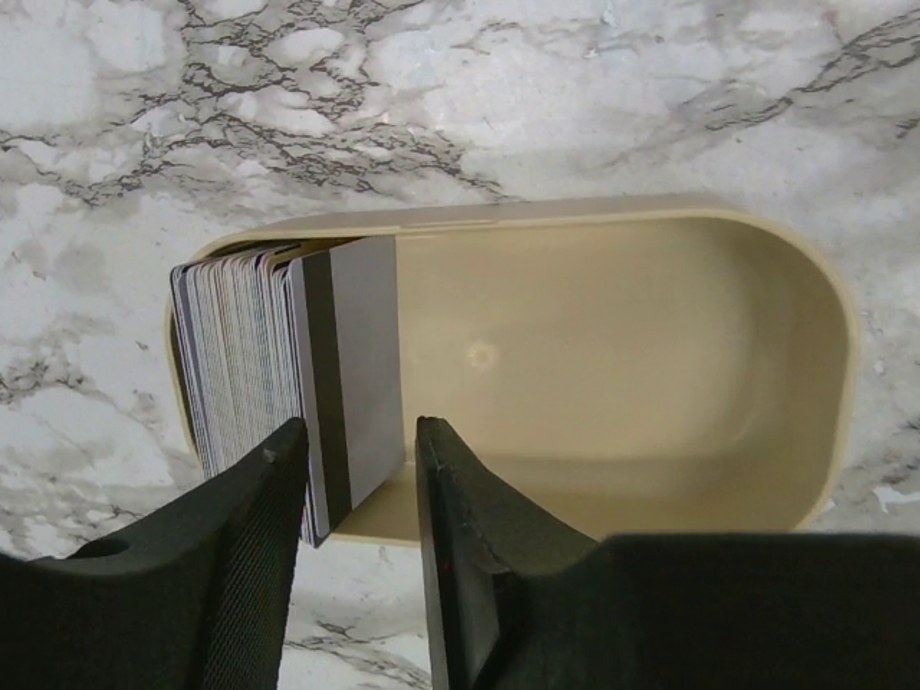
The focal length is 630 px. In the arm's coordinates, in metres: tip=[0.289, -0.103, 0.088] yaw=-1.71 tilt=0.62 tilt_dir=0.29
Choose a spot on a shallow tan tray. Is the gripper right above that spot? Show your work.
Shallow tan tray: at (630, 329)
Going straight down, the gripper lands at: (431, 340)
Gap right in the image ≈ 0.065 m
Gap up in the image ≈ 0.009 m
Image right, in the arm's axes = (cos(yaw), sin(yaw)) = (cos(-1.71), sin(-1.71)) = (-0.139, -0.990)
Image up, in the arm's axes = (-sin(yaw), cos(yaw)) = (0.990, -0.139)
Move = gap right × image right + gap up × image up = 0.065 × (-0.139, -0.990) + 0.009 × (0.990, -0.139) = (0.000, -0.066) m
Goal = tip + move = (0.289, -0.103) + (0.000, -0.066) = (0.289, -0.169) m
Distance to move = √(0.000² + (-0.066)²) = 0.066 m
Lined up (within 0.02 m)? 0.066 ≥ 0.02, so no
